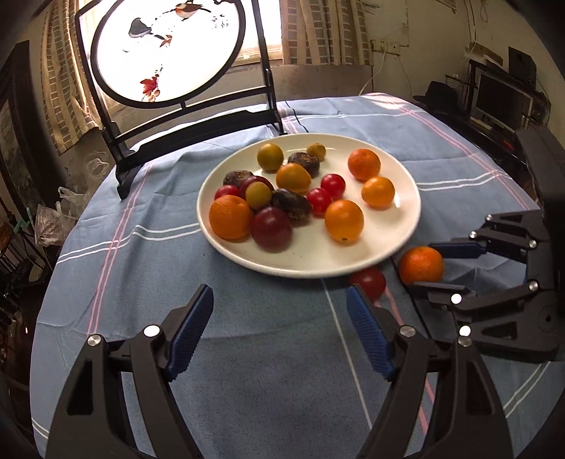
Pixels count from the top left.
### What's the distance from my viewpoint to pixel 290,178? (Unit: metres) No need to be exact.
0.24 m, roughly.

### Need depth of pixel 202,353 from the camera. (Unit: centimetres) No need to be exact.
15 cm.

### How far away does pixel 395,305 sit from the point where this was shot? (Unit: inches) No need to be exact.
The depth is 6 in.

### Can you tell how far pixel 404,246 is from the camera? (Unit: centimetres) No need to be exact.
Roughly 20 cm.

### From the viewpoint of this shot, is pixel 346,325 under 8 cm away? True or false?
false

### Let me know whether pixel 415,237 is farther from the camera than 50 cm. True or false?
false

